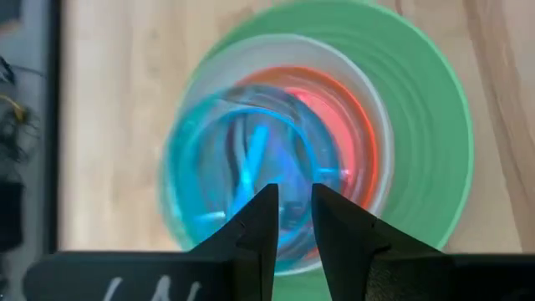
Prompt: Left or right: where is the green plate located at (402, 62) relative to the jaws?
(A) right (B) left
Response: (A)

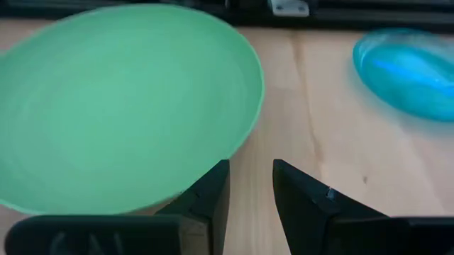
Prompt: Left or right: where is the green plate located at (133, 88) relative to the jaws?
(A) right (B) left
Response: (B)

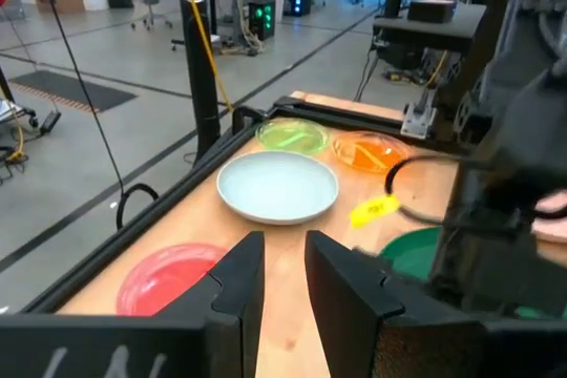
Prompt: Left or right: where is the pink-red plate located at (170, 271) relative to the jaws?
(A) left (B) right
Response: (A)

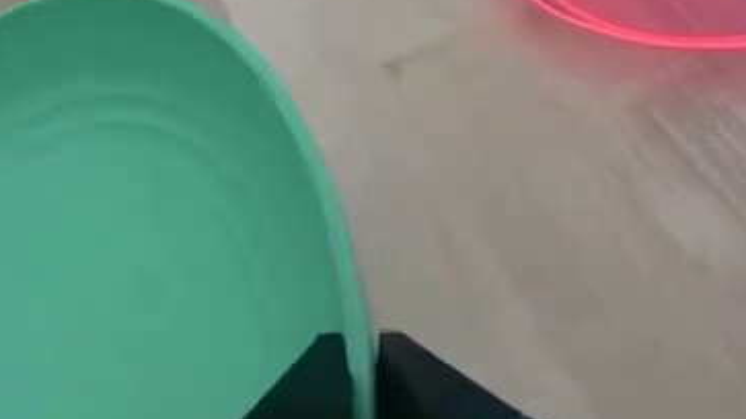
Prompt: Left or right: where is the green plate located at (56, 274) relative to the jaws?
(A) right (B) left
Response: (B)

